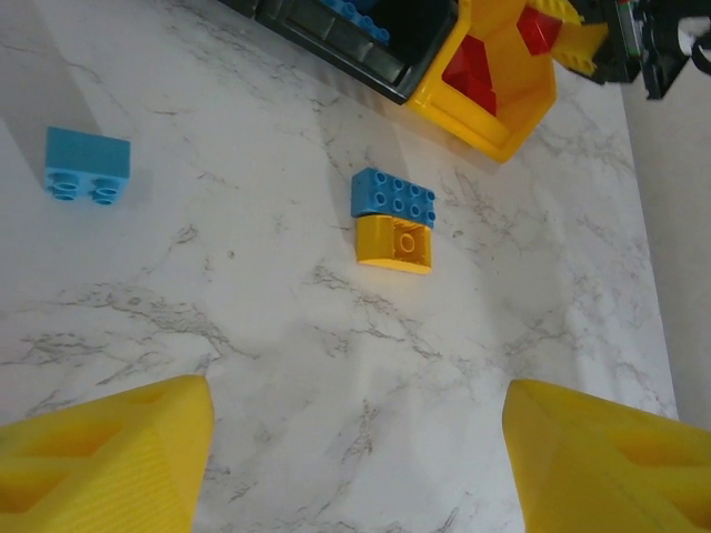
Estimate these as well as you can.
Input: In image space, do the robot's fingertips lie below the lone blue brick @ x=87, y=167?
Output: yes
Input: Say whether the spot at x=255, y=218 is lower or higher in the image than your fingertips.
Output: higher
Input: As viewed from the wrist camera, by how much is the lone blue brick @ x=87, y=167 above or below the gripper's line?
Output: 1.8 cm up
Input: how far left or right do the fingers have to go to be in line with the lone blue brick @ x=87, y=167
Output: 11.8 cm to the left
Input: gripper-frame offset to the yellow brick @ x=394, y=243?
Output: 2.4 cm to the right; 6.4 cm down; 20.3 cm forward
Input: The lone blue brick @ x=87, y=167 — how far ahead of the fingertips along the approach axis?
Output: 11.2 cm
